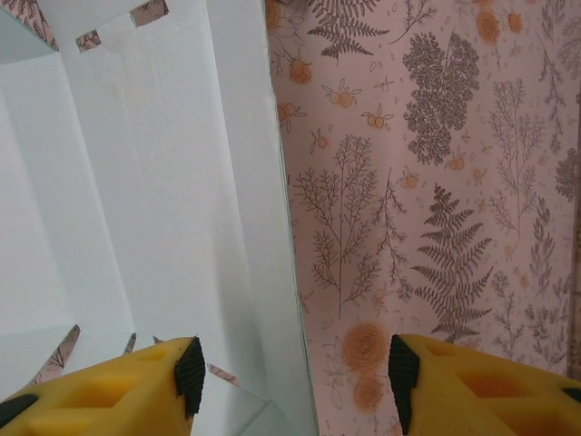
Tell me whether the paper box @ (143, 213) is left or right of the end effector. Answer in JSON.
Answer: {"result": "left"}
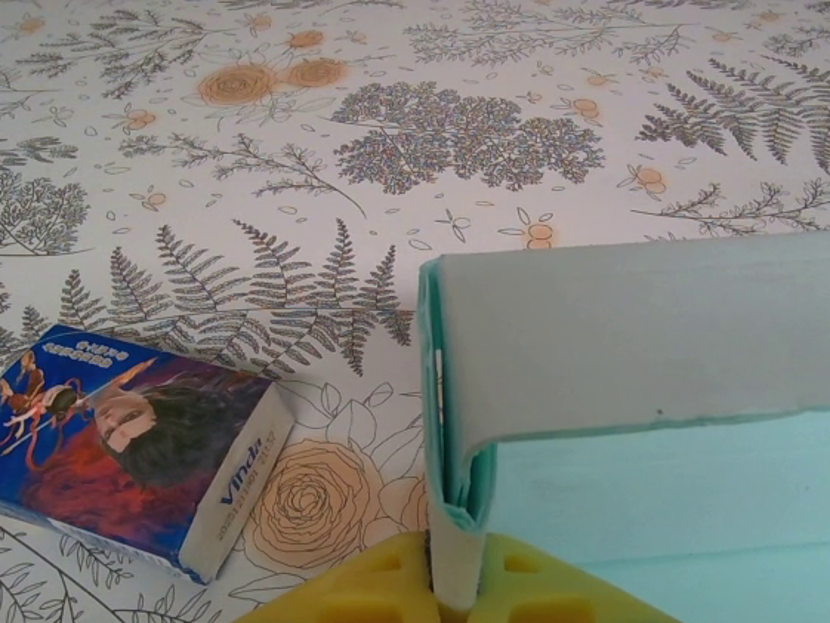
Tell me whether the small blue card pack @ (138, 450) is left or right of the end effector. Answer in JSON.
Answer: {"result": "left"}
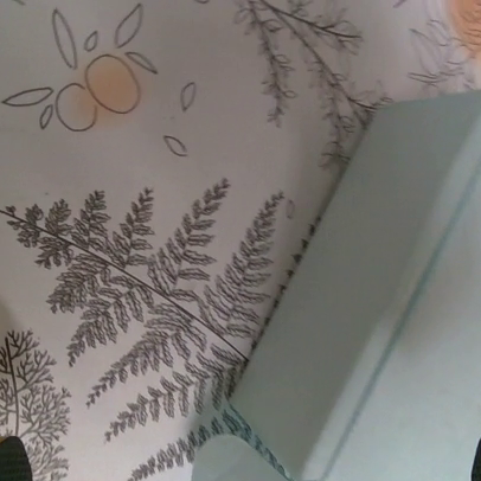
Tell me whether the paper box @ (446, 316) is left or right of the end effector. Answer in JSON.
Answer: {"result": "right"}
